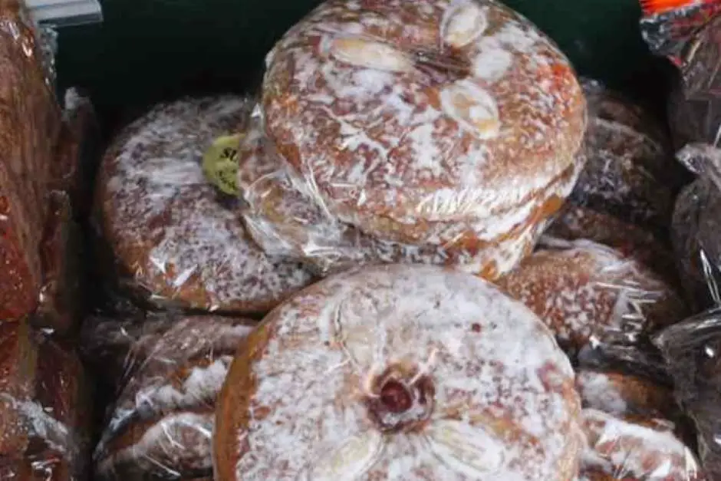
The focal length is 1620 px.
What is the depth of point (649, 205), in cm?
52.3
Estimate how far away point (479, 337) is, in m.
0.444
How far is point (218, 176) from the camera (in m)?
0.514
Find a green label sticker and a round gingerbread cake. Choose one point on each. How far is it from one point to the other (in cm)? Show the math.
Green label sticker: at (223, 164), depth ≈ 51.3 cm
Round gingerbread cake: at (184, 215), depth ≈ 50.8 cm
Offset in the image plane ≈ 2.0 cm
Depth offset = 51.3 - 50.8 = 0.5 cm
Straight-line distance = √(offset in the image plane² + depth offset²) = √(2.0² + 0.5²) = 2.1 cm
